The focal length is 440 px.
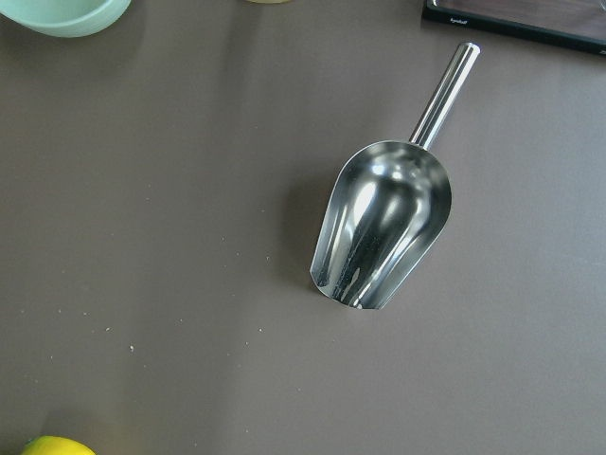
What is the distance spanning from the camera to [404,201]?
14.74 inches

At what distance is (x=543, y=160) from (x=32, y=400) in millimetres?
504

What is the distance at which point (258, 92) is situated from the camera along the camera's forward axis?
1.333 feet

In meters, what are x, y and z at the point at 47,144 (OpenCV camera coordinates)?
(-0.233, -0.074, 0.398)

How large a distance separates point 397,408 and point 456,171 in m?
0.219

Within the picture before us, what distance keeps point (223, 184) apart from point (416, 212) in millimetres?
172

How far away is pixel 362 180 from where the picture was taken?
14.60 inches

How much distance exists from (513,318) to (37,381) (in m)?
0.423

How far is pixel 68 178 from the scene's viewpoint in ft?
1.296

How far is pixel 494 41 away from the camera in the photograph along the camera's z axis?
1.364 feet

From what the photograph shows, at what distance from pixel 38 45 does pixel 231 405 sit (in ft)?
1.223

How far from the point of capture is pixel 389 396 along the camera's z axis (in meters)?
0.384

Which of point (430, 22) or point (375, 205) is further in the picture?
point (430, 22)

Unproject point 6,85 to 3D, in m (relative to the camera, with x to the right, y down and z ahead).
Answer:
(-0.275, -0.129, 0.402)

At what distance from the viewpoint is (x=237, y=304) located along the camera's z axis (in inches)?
15.29

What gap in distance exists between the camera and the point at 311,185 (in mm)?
400

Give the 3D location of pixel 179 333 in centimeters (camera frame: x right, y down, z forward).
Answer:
(-11.0, 9.4, 38.5)

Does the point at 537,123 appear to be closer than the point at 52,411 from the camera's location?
No

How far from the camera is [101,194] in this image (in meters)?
0.394

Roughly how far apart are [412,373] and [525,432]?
0.111m
